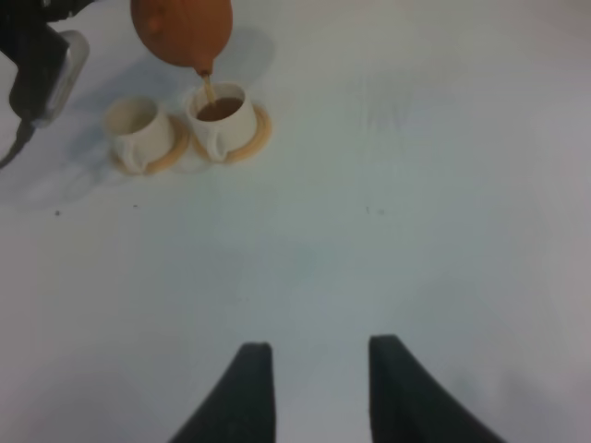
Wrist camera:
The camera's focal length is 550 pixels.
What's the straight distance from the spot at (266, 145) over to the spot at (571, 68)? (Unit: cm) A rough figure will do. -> 29
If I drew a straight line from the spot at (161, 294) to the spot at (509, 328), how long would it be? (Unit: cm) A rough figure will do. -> 25
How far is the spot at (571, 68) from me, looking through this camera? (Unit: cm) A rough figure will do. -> 51
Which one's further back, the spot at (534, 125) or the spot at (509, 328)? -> spot at (534, 125)
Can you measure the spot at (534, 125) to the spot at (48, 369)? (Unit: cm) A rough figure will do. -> 43
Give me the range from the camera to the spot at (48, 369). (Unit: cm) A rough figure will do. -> 39
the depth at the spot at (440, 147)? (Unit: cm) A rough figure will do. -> 47
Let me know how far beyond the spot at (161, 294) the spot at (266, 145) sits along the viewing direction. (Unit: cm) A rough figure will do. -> 9
